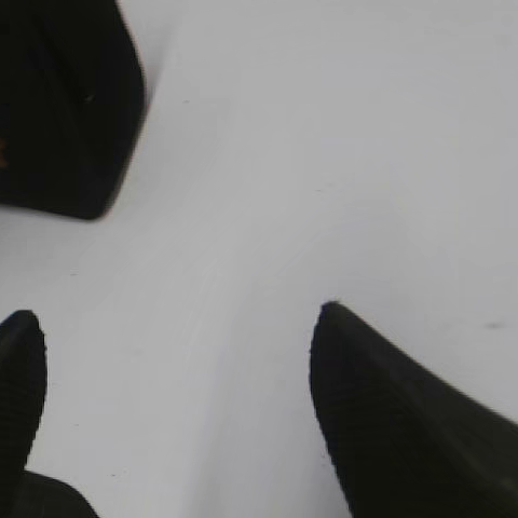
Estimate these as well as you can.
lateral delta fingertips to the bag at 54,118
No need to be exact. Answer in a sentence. Laterally, the bag at 54,118 lies away from the gripper tips by 8 centimeters to the left.
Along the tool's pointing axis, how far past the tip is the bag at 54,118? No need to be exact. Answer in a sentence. The along-axis distance from the fingertips to the bag at 54,118 works out to 27 centimeters.
